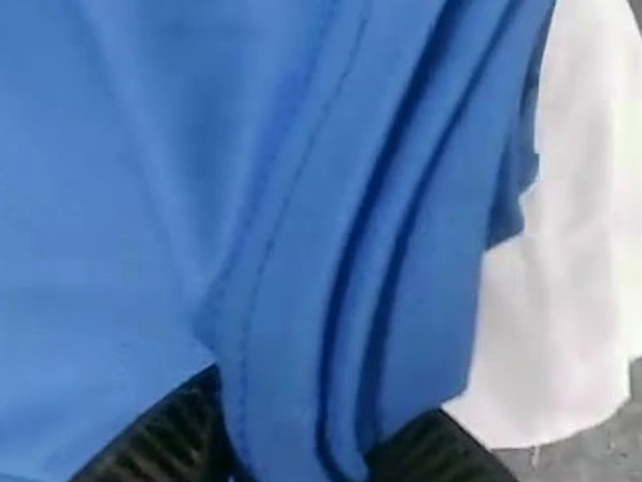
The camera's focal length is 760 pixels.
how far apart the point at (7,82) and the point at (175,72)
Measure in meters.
0.037 m
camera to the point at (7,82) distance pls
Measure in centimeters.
16.3 cm
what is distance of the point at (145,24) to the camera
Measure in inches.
6.1 in
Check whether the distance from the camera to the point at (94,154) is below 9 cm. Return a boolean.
false
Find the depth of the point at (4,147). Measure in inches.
6.5 in
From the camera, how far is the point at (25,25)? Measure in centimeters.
16.0 cm
